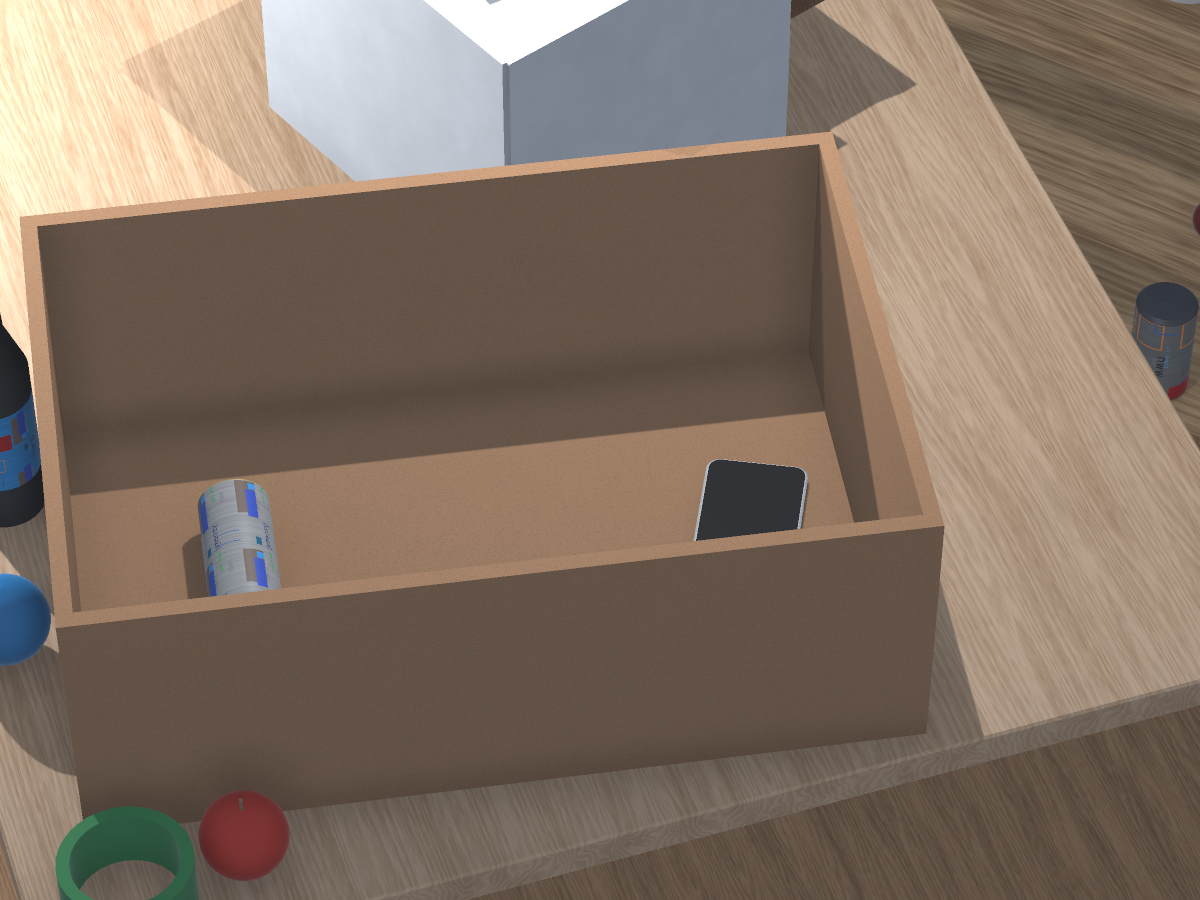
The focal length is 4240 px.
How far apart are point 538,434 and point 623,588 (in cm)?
38.3

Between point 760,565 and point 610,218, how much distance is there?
39.2 centimetres

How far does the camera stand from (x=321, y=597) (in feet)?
9.270

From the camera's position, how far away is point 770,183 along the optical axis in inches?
124.16

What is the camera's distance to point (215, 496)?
3.116 metres

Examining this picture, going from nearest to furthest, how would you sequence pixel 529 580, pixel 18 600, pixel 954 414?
pixel 529 580
pixel 18 600
pixel 954 414

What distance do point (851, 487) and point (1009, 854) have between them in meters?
1.052

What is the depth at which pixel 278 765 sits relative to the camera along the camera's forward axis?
294.4 cm

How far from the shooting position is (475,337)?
322.3 cm

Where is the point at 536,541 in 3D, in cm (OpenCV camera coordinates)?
(-4.7, 6.8, 315.3)

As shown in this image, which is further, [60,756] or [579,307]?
[579,307]

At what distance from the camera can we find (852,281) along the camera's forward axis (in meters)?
3.055

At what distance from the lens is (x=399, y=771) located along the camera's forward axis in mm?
2969

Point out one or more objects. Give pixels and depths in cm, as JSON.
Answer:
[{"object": "can", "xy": [237, 538], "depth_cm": 308.3}]

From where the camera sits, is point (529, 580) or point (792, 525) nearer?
point (529, 580)

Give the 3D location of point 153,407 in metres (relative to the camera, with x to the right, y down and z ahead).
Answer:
(-0.339, -0.032, 3.224)

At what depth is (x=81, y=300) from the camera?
10.275 feet

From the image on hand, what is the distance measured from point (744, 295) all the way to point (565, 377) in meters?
0.154
